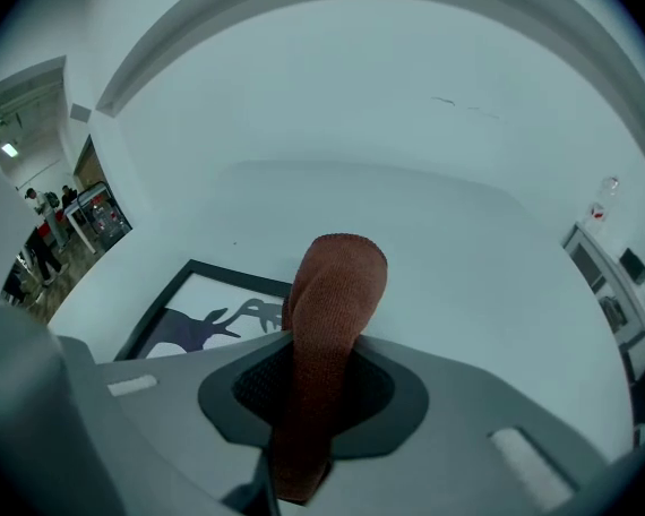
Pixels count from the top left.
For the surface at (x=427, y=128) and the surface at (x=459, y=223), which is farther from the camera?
surface at (x=427, y=128)
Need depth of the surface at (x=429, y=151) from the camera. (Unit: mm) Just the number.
450
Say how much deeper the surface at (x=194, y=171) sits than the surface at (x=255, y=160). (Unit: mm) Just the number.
119
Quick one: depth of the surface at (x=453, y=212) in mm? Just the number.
302
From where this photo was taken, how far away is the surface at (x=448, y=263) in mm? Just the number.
210
